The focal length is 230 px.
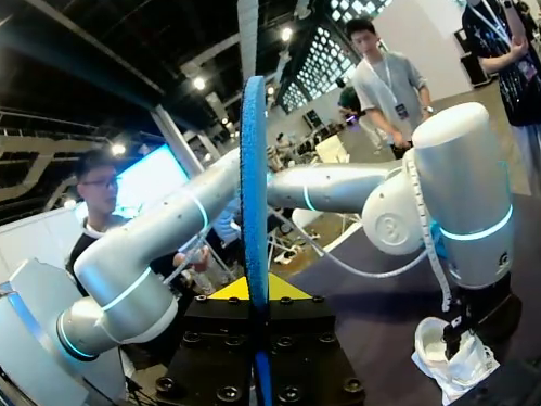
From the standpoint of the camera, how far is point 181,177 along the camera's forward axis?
5.963ft

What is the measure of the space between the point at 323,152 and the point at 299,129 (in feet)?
12.794

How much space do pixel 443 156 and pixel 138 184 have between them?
6.390ft

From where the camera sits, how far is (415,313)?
43.7 cm

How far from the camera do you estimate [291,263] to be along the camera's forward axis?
105.37 inches

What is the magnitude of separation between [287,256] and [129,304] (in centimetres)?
263.2

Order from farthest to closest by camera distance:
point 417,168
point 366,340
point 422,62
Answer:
point 422,62
point 366,340
point 417,168

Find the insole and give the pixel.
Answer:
(255,163)

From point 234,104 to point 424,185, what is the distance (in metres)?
7.685

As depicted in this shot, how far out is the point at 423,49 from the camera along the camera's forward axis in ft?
11.326

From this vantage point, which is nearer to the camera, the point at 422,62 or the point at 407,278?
the point at 407,278

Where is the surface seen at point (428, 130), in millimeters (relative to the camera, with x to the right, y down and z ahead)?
(146, -64, 165)

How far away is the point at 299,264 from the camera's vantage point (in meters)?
2.545

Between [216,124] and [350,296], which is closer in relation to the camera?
[350,296]

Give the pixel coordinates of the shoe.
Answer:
(464,362)

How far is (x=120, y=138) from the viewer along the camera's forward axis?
17.746 feet

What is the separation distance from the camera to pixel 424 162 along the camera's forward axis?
17.6cm

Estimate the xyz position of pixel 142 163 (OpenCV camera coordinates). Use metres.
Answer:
(-1.063, -0.320, 1.667)

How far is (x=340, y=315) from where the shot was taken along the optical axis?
1.999ft
